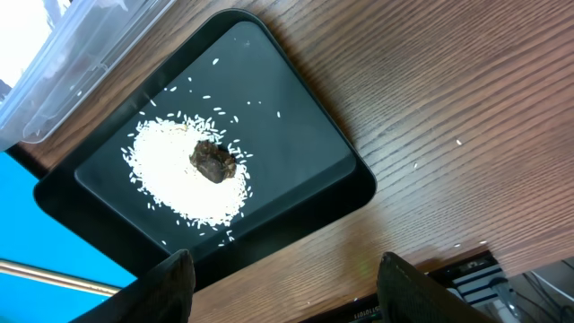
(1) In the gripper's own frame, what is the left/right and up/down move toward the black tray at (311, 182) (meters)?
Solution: 0.026 right; 0.069 down
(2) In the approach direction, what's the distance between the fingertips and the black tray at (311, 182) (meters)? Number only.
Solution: 0.183
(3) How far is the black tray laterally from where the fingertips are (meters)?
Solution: 0.026 right
